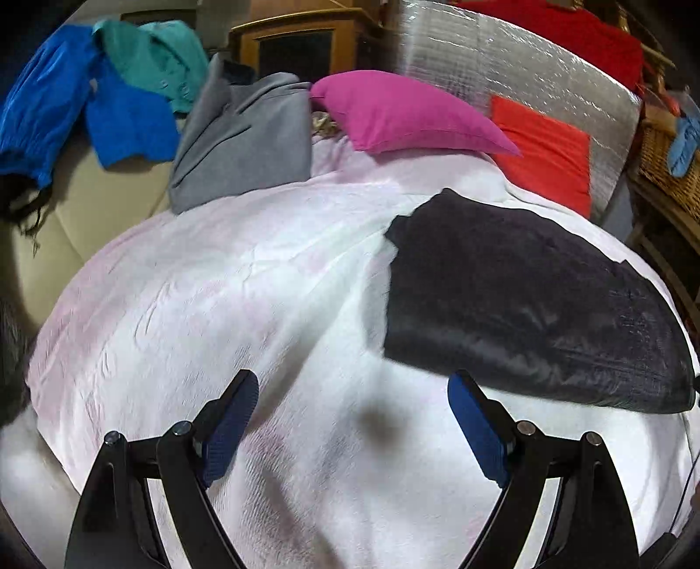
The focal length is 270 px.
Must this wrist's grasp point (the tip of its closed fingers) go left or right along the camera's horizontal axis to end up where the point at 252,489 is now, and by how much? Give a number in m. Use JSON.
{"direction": "left", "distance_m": 0.053}

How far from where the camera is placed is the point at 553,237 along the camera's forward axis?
0.996 feet

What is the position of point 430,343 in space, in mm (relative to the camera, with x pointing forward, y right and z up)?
(158, 50, -26)

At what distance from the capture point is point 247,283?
232 mm

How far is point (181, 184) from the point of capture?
1.137 ft

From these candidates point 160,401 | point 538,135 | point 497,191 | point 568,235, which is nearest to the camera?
point 160,401

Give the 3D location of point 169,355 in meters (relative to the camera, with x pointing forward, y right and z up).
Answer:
(0.177, -0.141, -0.043)

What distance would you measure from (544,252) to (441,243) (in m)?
0.140

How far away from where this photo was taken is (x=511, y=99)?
57.7 centimetres

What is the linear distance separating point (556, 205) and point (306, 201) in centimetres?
63.4

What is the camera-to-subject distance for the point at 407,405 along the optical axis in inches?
6.45

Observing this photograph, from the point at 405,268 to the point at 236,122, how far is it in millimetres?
430

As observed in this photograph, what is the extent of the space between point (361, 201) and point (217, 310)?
25.2cm

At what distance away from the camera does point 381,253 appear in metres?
0.267

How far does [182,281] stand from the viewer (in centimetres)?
23.5

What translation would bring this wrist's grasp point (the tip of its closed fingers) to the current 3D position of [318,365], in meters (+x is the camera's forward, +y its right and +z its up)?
(0.049, -0.020, -0.009)

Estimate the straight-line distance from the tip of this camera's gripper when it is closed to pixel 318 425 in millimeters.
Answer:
48

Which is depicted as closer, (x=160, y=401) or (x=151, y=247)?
(x=160, y=401)

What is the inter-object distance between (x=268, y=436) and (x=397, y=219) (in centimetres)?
23.7

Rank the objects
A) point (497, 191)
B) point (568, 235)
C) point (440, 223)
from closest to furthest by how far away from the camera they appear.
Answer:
1. point (440, 223)
2. point (568, 235)
3. point (497, 191)

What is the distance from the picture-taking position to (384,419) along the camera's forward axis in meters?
0.157

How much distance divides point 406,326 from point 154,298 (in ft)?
0.772

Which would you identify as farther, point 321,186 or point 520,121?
point 520,121

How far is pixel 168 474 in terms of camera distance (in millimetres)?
48

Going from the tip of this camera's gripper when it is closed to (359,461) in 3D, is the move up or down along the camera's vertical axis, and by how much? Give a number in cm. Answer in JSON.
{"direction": "down", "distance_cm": 5.9}

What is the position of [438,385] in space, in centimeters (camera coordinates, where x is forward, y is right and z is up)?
(17.5, 6.3, -5.9)

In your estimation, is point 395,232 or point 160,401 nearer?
point 160,401
